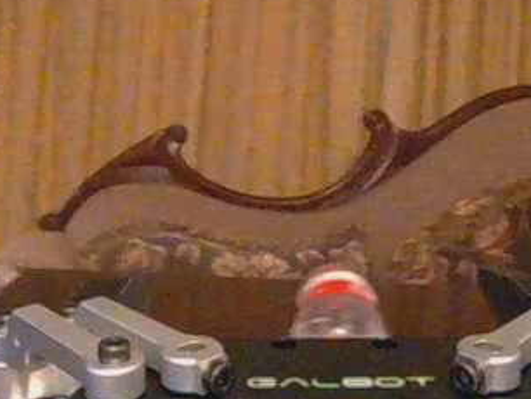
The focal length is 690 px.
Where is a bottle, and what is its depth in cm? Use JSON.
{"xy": [335, 306], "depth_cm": 48.0}
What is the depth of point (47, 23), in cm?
231.5
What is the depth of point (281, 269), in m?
1.642
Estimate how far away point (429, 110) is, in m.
2.462
